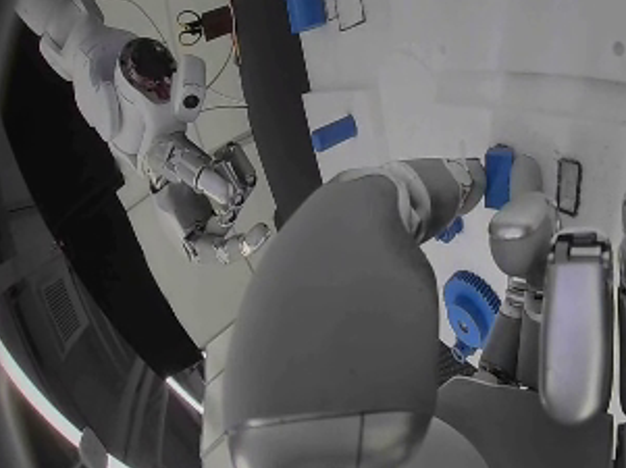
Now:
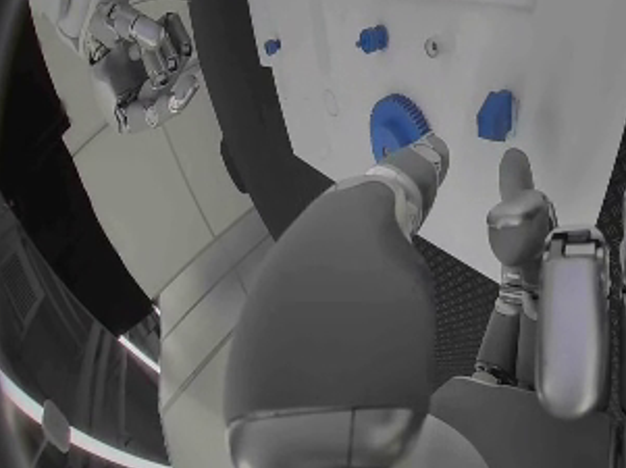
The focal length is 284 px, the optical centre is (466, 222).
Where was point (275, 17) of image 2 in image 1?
[341, 163]
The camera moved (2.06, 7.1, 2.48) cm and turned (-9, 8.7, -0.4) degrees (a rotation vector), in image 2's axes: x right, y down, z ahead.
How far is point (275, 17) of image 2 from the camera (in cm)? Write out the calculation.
Same point in image 1: (341, 163)
Lens distortion: too large to triangulate
Depth by eye ≈ 21.3 cm
